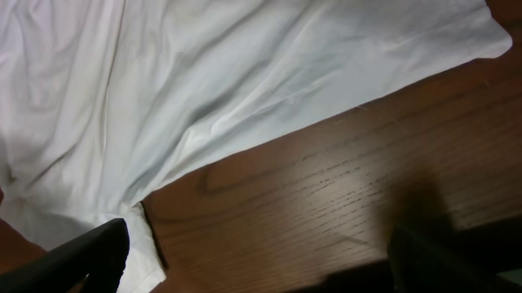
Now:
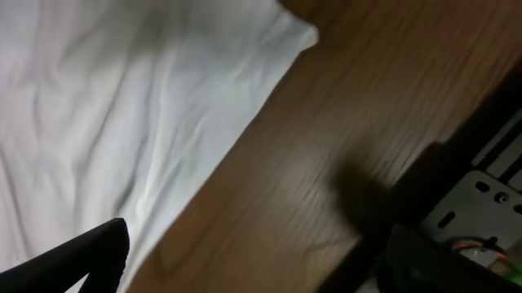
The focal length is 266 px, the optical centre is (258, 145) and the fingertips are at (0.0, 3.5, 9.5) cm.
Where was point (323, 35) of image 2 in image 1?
[509, 53]
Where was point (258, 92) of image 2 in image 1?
[402, 76]
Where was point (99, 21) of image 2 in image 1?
out of view
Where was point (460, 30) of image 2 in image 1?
out of view
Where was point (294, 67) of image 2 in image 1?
[455, 69]
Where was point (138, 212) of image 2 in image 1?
[214, 127]
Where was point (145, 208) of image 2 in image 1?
[223, 126]
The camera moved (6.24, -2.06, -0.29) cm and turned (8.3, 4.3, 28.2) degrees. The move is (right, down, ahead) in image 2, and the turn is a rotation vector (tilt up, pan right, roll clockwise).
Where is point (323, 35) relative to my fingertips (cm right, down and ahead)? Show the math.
In image 1: (509, 53)
Lens distortion: small
Without the rotation = (509, 53) rotated by (-8.3, -4.3, -28.2) degrees = (406, 7)
Disparity in x = 406 - 323 = 83 px
Pixels from centre = 406 - 258 = 148 px
Depth = (focal length * move right - pixels from centre * move ahead) / disparity = (266 * 6.24 - 148 * (-0.29)) / 83 = (1659.84 - (-42.92)) / 83 = 1702.76 / 83 = 20.5 cm
Right of the camera = (x - centre x) * depth / focal length = (323 - 258) * 20.5 / 266 = 5.0 cm
Down from the camera = (y - centre y) * depth / focal length = (35 - 145) * 20.5 / 266 = -8.5 cm
Offset = (right, down, depth) - fingertips = (5.0, -8.5, 20.5) - (0.0, 3.5, 9.5) = (5.0, -12.0, 11.0) cm
Between the fingers? no
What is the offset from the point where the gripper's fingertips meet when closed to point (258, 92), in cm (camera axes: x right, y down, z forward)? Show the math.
In image 1: (402, 76)
Lens distortion: small
Without the rotation = (402, 76) rotated by (-8.3, -4.3, -28.2) degrees = (336, 66)
Disparity in x = 336 - 258 = 78 px
Pixels from centre = 336 - 258 = 78 px
Depth = (focal length * move right - pixels from centre * move ahead) / disparity = (266 * 6.24 - 78 * (-0.29)) / 78 = (1659.84 - (-22.62)) / 78 = 1682.46 / 78 = 21.6 cm
Right of the camera = (x - centre x) * depth / focal length = (258 - 258) * 21.6 / 266 = 0.0 cm
Down from the camera = (y - centre y) * depth / focal length = (92 - 145) * 21.6 / 266 = -4.3 cm
Offset = (right, down, depth) - fingertips = (0.0, -4.3, 21.6) - (0.0, 3.5, 9.5) = (0.0, -7.8, 12.1) cm
Between the fingers? no
